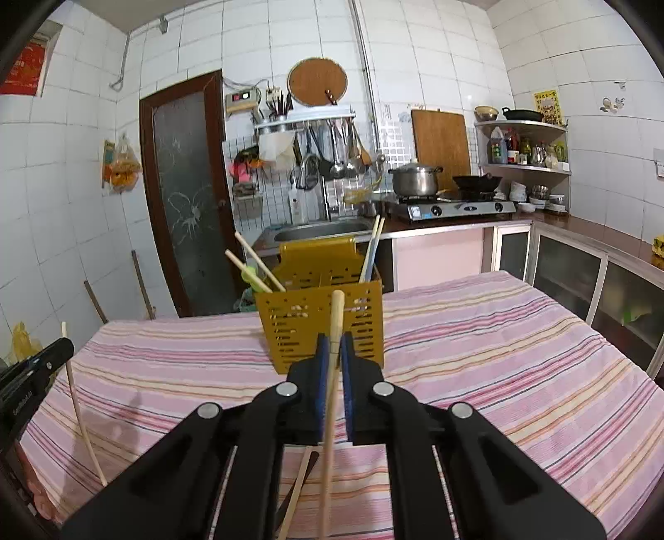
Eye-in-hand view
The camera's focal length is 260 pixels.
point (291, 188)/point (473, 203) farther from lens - Point (291, 188).
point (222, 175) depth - 1.41 meters.
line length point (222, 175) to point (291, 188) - 0.46 meters.
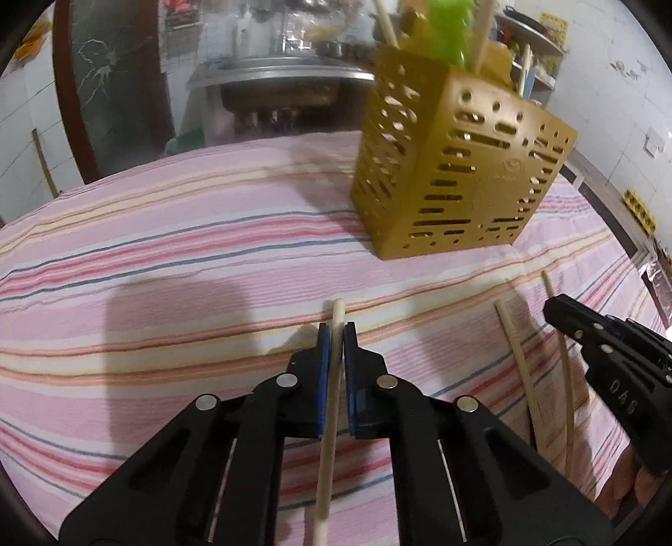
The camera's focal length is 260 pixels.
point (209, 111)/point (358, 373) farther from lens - Point (209, 111).
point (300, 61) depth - 0.76 meters.
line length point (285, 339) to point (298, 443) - 0.05 meters.
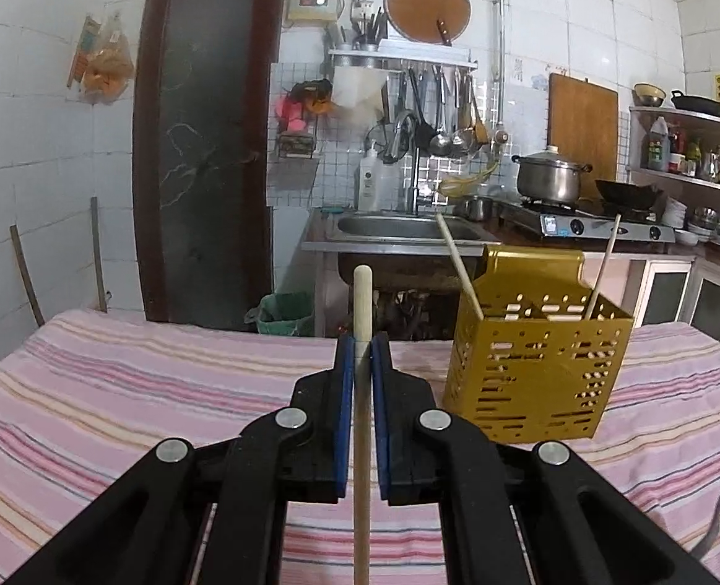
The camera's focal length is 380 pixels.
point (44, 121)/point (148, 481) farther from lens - Point (44, 121).
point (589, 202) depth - 1.44 meters.
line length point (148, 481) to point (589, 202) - 1.79 meters.
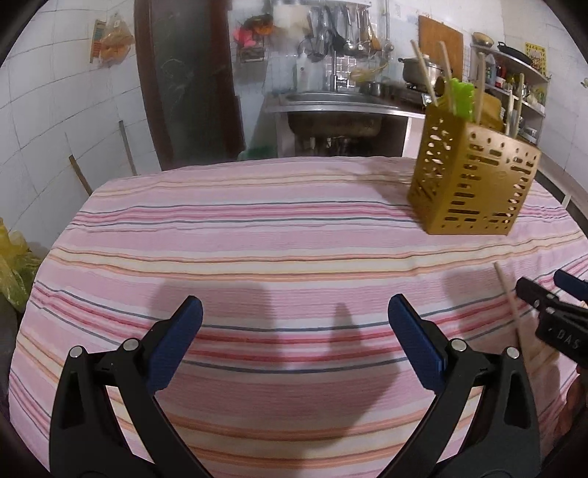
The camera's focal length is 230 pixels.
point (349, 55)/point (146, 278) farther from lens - Point (349, 55).
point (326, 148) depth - 1.25 meters.
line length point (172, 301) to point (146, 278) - 0.04 meters.
